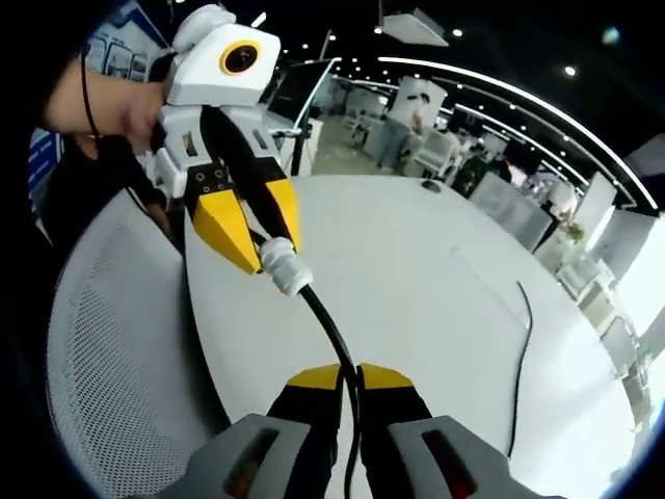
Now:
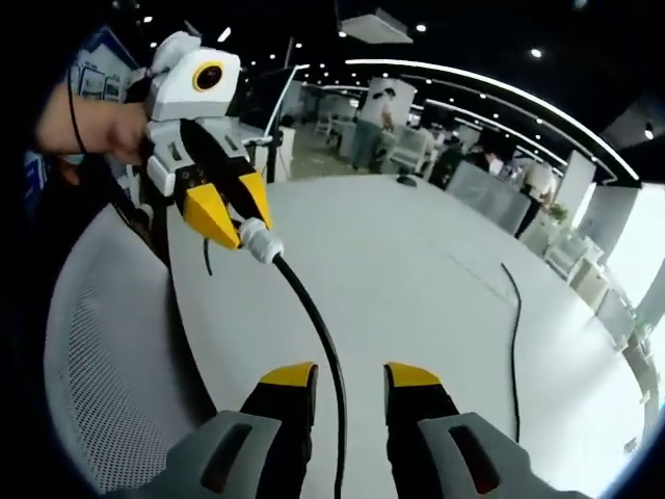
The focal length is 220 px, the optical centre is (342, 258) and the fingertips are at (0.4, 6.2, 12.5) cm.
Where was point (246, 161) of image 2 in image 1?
[276, 163]
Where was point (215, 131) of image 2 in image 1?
[242, 123]
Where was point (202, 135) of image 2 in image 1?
[226, 127]
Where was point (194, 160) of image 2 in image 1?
[213, 158]
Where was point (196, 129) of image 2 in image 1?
[220, 119]
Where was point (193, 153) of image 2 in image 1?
[212, 148]
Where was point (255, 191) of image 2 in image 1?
[283, 203]
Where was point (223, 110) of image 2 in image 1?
[255, 99]
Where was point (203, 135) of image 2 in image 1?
[227, 127]
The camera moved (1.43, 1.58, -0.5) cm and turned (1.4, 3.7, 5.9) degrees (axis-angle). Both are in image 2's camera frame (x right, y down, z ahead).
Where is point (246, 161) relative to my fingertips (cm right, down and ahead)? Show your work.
Match in image 1: (276, 163)
Lens distortion: too large to triangulate
Depth ≈ 15.3 cm
Right of the camera ≈ -7.7 cm
Down from the camera ≈ -7.8 cm
Offset = (right, down, depth) - fingertips = (-7.7, -7.8, 15.3) - (0.4, 6.2, 12.5) = (-8.1, -14.0, 2.8) cm
Would closing now pinch that exact spot? no
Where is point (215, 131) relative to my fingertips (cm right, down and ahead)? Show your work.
Match in image 1: (242, 123)
Lens distortion: too large to triangulate
Depth ≈ 14.3 cm
Right of the camera ≈ -11.0 cm
Down from the camera ≈ -11.0 cm
Offset = (right, down, depth) - fingertips = (-11.0, -11.0, 14.3) - (0.4, 6.2, 12.5) = (-11.4, -17.2, 1.8) cm
Would closing now pinch that exact spot? no
